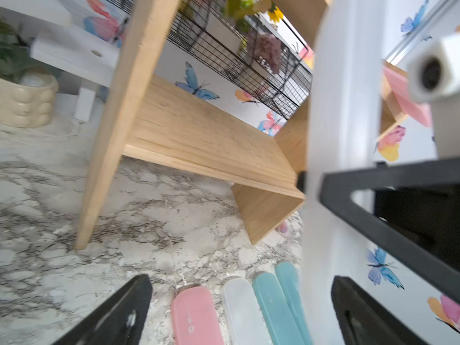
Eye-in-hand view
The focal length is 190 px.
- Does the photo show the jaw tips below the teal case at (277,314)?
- No
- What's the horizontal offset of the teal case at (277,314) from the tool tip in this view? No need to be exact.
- 83 mm right
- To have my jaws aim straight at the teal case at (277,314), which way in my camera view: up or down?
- Down
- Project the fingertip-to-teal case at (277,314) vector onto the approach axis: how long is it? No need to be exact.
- ~195 mm
